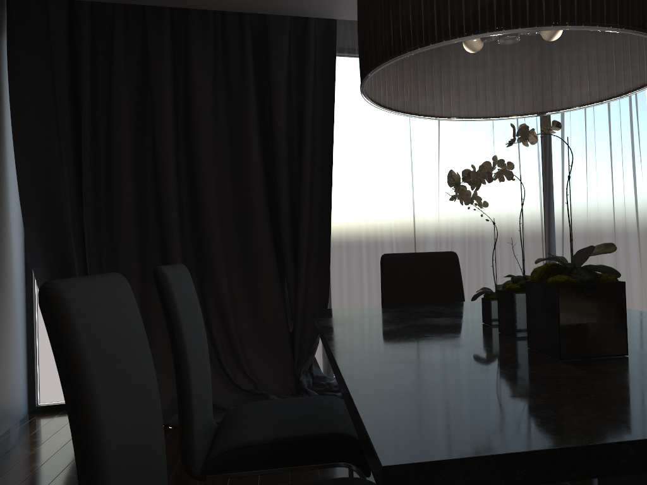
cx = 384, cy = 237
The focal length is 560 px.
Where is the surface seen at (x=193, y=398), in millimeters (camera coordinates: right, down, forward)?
(-515, 434, 1497)

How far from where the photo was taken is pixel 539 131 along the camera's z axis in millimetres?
4551

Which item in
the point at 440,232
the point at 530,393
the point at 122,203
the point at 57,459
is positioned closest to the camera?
the point at 530,393

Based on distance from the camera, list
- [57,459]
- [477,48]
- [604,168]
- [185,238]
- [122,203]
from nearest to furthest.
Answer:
1. [477,48]
2. [57,459]
3. [122,203]
4. [185,238]
5. [604,168]

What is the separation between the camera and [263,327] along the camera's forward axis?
3772 millimetres

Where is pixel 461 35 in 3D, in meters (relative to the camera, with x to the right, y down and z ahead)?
(0.16, -0.41, 1.12)

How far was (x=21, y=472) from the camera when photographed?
2.60m

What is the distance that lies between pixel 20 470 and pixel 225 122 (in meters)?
2.29

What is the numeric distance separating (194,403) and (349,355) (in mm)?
545

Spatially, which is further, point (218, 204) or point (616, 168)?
point (616, 168)

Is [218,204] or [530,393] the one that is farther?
[218,204]

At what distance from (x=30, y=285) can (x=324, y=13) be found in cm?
258

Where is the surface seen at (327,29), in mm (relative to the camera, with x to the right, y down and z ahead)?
(-401, -1465, 3919)

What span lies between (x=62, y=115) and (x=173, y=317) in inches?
102

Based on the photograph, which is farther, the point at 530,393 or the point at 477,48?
the point at 477,48

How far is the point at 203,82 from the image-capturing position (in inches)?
143

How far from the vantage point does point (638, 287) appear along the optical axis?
4.74 m

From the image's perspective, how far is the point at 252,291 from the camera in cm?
376

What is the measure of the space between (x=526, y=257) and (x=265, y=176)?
2.13 meters

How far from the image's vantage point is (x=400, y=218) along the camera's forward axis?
4.20 m

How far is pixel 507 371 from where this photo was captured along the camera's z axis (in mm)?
1029

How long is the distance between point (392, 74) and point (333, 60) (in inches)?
105

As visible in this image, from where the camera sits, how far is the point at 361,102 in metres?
4.19
